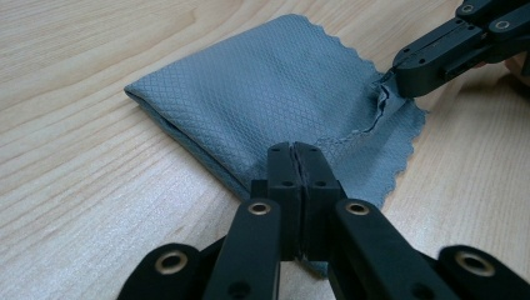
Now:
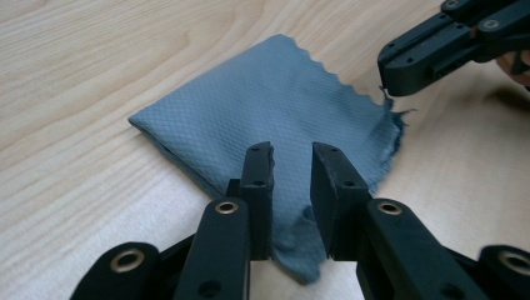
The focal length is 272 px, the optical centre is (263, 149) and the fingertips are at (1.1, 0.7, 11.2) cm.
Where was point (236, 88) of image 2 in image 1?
[244, 57]
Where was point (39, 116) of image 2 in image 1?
[28, 86]
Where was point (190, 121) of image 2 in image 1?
[189, 88]
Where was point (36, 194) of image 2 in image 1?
[20, 169]
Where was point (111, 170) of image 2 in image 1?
[106, 146]
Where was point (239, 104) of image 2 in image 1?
[247, 72]
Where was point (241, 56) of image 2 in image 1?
[252, 33]
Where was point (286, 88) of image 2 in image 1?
[300, 60]
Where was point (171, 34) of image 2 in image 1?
[177, 10]
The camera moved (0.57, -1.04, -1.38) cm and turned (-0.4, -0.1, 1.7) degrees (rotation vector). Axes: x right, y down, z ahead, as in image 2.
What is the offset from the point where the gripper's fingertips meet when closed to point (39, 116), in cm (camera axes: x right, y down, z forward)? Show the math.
Match in image 1: (28, 86)
Lens distortion: small
Without the rotation = (28, 86) rotated by (0.4, 0.1, -1.7) degrees = (27, 91)
Shift in y = 91 - 116 = -25 px
Pixels from centre = 91 - 149 = -58 px
Depth = (focal length * move down - pixels from centre * move ahead) / shift = (272 * (-1.04) - (-58) * (-1.38)) / (-25) = (-282.88 - 80.04) / (-25) = -362.92 / (-25) = 14.5 cm
Right of the camera ≈ -12.1 cm
Down from the camera ≈ -1.8 cm
Offset = (right, down, depth) - fingertips = (-12.1, -1.8, 14.5) - (1.1, 0.7, 11.2) = (-13.2, -2.5, 3.3) cm
Would the fingertips close on that exact spot? no
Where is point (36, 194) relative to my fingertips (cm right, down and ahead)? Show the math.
Match in image 1: (20, 169)
Lens distortion: small
Without the rotation = (20, 169) rotated by (0.4, 0.1, -1.7) degrees = (22, 174)
Shift in y = 174 - 194 = -20 px
Pixels from centre = 174 - 149 = 25 px
Depth = (focal length * move down - pixels from centre * move ahead) / shift = (272 * (-1.04) - 25 * (-1.38)) / (-20) = (-282.88 - (-34.5)) / (-20) = -248.38 / (-20) = 12.4 cm
Right of the camera ≈ -10.5 cm
Down from the camera ≈ 2.1 cm
Offset = (right, down, depth) - fingertips = (-10.5, 2.1, 12.4) - (1.1, 0.7, 11.2) = (-11.6, 1.4, 1.2) cm
Would the fingertips close on that exact spot? no
